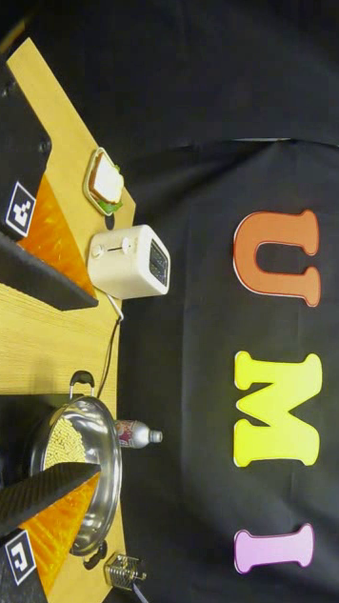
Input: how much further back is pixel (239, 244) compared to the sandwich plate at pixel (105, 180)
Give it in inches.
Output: 9.1 in
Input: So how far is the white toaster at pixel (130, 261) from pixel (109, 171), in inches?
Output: 10.0 in
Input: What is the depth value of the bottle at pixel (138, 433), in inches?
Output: 24.0 in
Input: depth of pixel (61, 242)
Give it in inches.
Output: 4.8 in
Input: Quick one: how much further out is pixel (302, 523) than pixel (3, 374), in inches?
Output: 9.7 in
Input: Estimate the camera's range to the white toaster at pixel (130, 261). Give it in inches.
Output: 25.2 in
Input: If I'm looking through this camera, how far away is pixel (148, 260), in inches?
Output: 26.3 in
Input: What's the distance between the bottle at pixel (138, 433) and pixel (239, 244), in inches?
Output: 25.0 in
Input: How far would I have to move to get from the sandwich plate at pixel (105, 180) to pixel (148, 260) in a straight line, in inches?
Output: 9.5 in
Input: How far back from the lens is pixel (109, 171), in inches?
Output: 27.1 in
